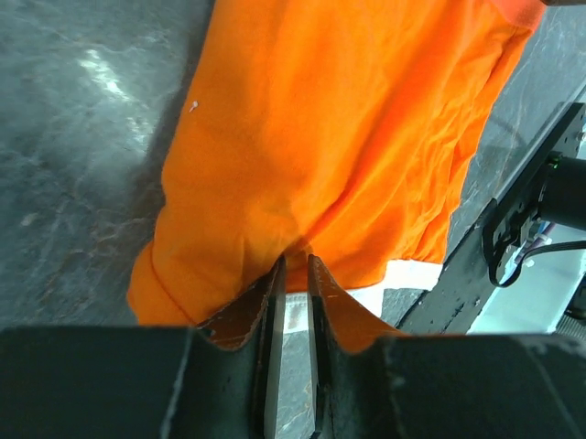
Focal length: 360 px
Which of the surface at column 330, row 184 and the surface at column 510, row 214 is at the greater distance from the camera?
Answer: the surface at column 510, row 214
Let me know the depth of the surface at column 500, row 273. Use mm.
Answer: 309 mm
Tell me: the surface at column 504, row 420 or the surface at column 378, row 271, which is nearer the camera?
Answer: the surface at column 504, row 420
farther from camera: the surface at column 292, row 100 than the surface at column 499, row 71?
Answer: no
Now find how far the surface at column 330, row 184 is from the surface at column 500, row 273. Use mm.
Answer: 235 mm
